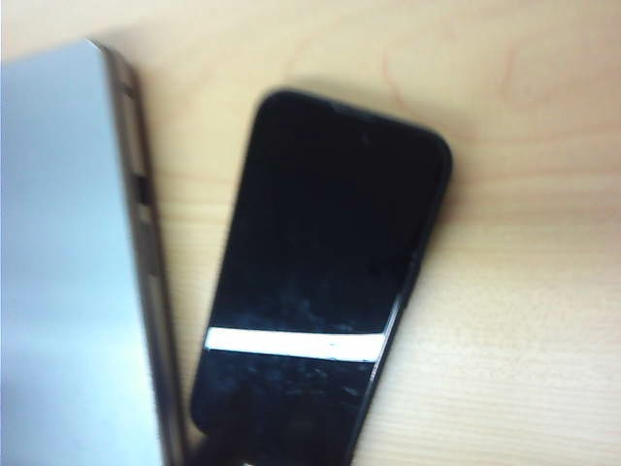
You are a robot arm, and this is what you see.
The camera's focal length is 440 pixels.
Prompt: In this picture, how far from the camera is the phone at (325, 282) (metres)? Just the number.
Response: 0.178

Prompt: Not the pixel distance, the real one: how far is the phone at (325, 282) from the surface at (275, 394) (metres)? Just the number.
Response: 0.058

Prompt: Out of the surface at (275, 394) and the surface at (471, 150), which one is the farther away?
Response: surface at (275, 394)

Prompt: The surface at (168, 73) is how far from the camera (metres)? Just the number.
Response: 0.206

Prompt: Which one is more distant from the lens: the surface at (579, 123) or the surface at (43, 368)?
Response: surface at (43, 368)

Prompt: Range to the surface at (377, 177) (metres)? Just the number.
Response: 0.163

